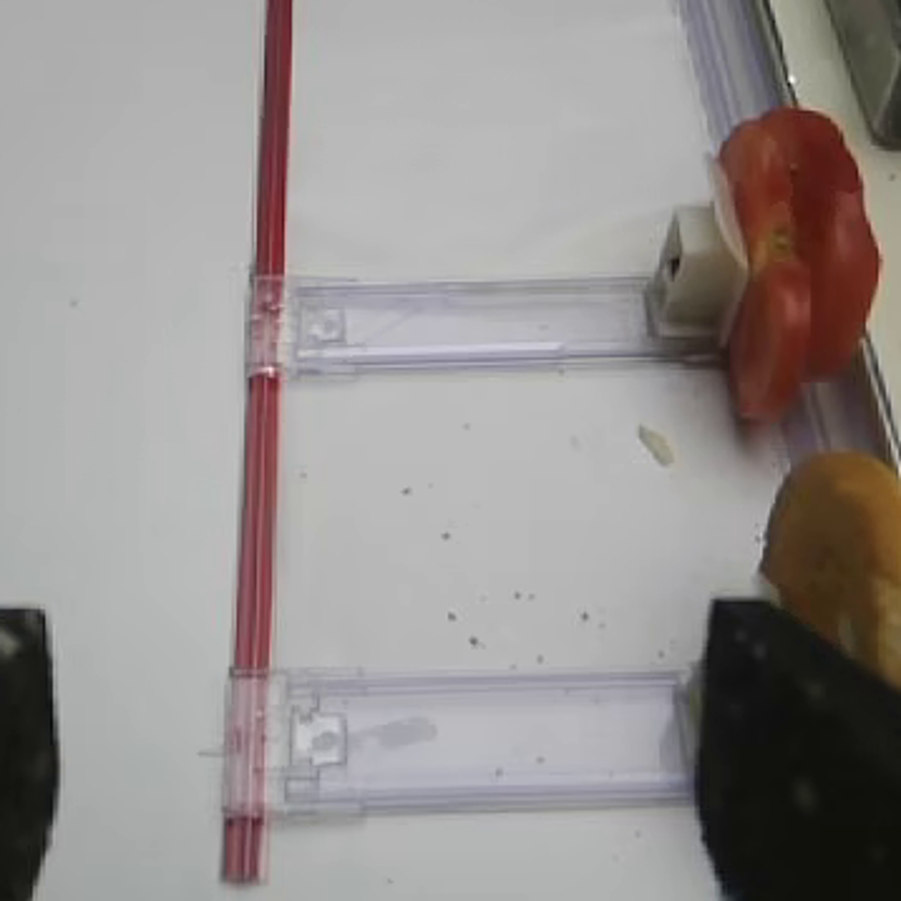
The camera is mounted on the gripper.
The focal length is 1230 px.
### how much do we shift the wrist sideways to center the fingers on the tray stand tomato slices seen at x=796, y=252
0.123 m to the right

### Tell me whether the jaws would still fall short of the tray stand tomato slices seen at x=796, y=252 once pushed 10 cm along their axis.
yes

